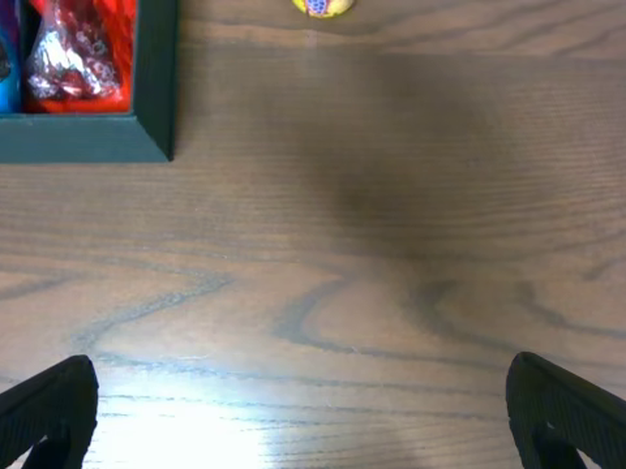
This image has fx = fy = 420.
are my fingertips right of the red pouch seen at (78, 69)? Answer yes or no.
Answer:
yes
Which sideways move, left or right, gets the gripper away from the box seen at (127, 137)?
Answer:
right
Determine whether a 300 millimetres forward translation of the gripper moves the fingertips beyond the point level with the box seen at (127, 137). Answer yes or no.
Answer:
yes
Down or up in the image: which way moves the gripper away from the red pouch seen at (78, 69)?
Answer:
down
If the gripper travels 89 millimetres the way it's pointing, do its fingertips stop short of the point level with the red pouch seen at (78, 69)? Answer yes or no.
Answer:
yes
